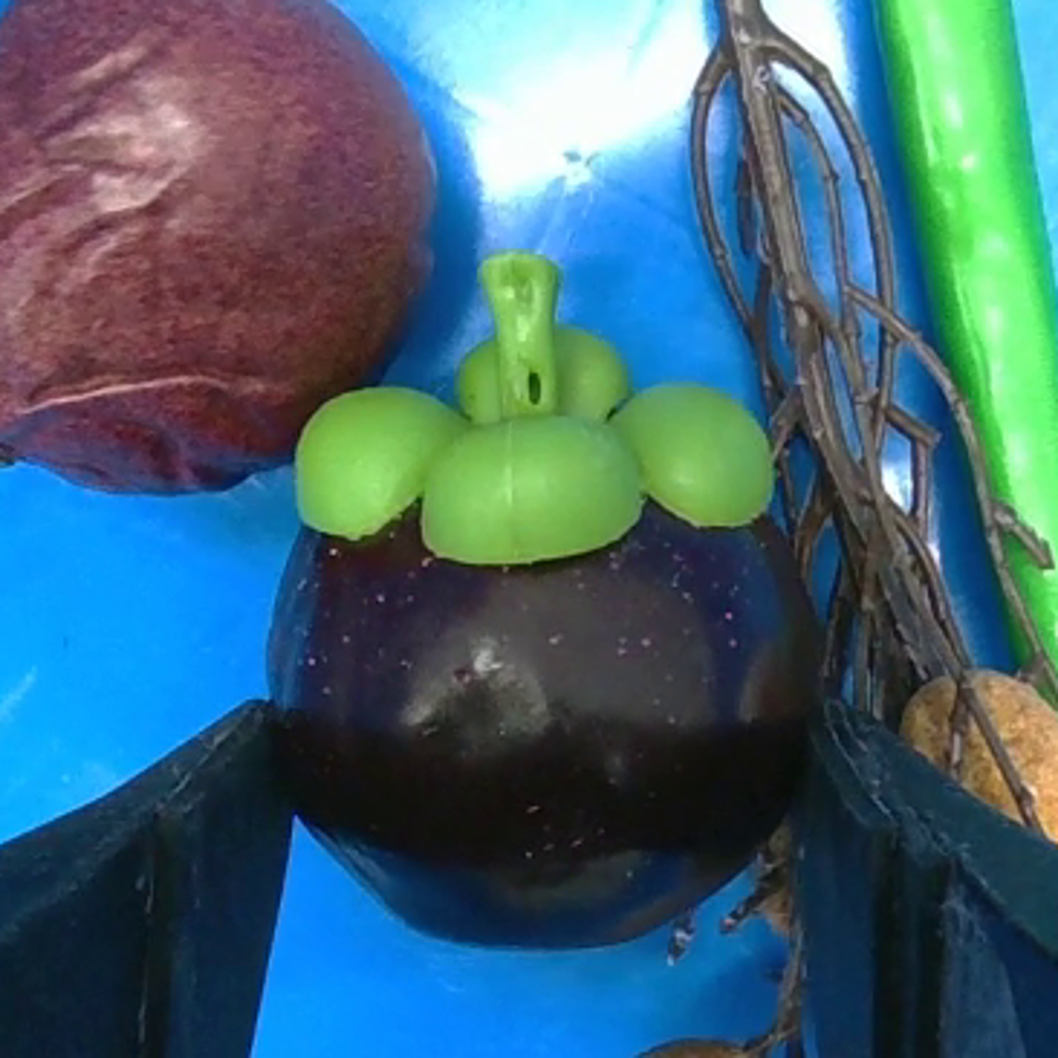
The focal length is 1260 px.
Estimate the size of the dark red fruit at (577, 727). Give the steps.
Real size ≈ 5.6 cm
Edges: (275, 739), (810, 719)
Size in the image = sqrt((810 - 275)^2 + (739 - 719)^2) = 535 px
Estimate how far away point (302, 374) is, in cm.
13.3
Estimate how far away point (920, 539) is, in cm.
15.6
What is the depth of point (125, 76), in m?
0.115
